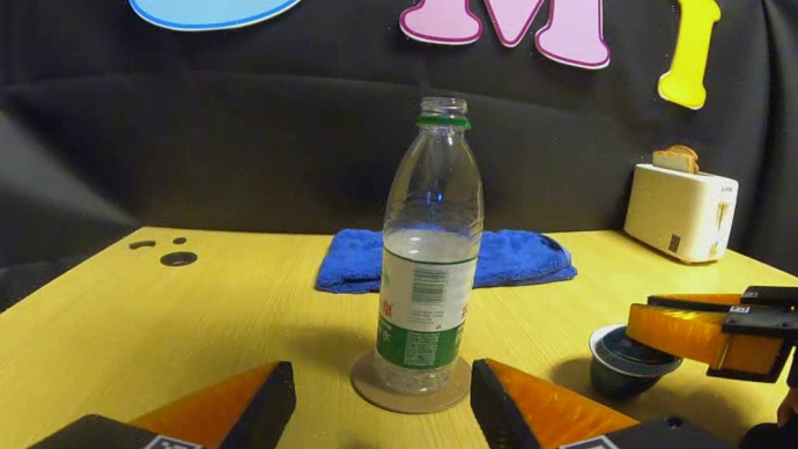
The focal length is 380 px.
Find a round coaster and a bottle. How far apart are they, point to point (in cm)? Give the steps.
Round coaster: pixel (423, 403), depth ≈ 23.0 cm
Bottle: pixel (434, 210), depth ≈ 20.7 cm
Difference across the image ≈ 15.9 cm
Depth difference = 23.0 - 20.7 = 2.3 cm
Straight-line distance = √(difference across the image² + depth difference²) = √(15.9² + 2.3²) = 16.1 cm
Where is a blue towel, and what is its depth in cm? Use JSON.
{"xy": [521, 258], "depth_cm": 47.5}
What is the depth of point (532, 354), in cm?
29.6
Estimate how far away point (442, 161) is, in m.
0.206
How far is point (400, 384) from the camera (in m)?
0.240
